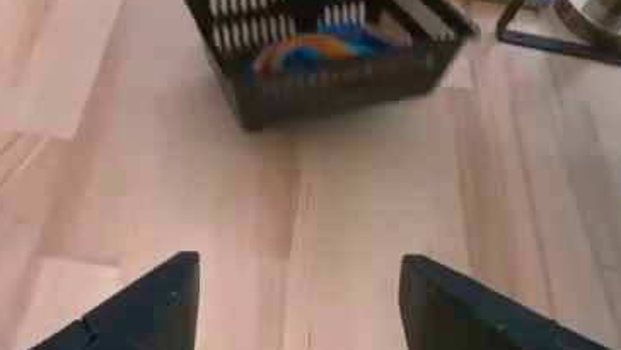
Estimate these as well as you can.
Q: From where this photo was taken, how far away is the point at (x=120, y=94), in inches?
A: About 14.1 in from the camera.
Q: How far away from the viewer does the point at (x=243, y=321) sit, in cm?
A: About 29.4 cm.
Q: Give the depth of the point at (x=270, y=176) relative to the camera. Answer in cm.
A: That's 34.9 cm.
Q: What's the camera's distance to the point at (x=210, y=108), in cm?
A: 36.9 cm from the camera.
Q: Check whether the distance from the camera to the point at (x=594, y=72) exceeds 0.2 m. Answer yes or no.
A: Yes.
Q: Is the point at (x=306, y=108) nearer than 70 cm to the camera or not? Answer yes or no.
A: Yes.
